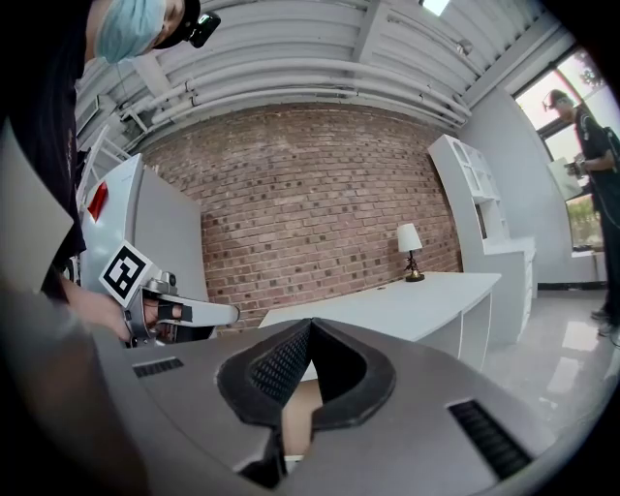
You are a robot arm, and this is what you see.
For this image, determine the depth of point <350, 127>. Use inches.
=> 46.2 inches.
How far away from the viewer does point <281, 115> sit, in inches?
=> 43.8 inches.
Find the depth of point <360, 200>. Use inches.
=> 42.2 inches.
